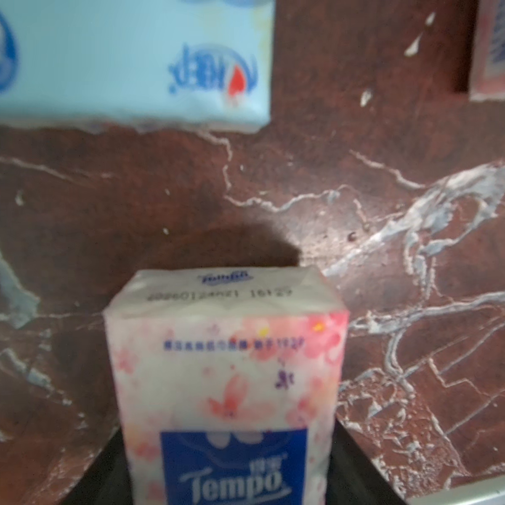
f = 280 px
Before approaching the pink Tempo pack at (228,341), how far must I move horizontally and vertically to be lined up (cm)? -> Move the gripper 0.0 cm to the left and 4.7 cm up.
